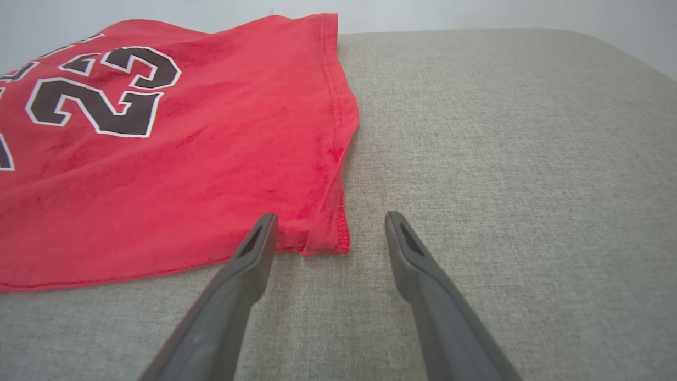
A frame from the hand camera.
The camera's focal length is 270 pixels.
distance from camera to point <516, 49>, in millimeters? That's 269 mm.
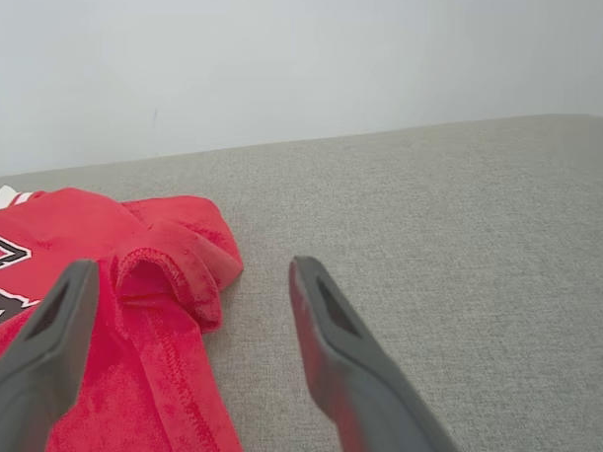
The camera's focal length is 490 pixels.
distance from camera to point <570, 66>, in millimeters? That's 623 mm.
